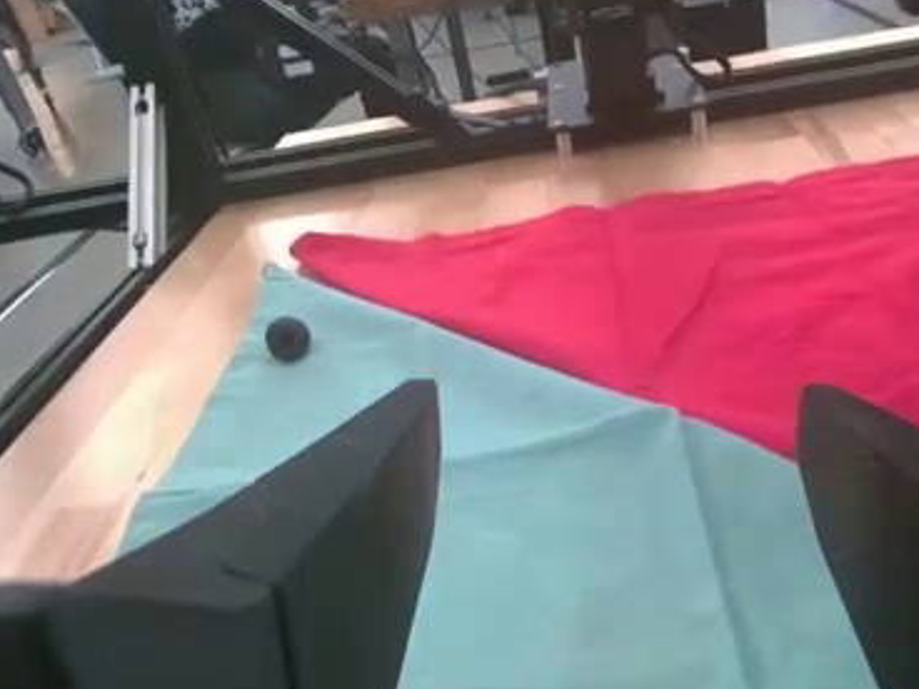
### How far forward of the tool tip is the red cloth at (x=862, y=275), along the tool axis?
Approx. 284 mm

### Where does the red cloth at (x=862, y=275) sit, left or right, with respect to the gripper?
Right

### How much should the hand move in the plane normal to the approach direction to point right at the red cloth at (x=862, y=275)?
142 mm right; 77 mm down

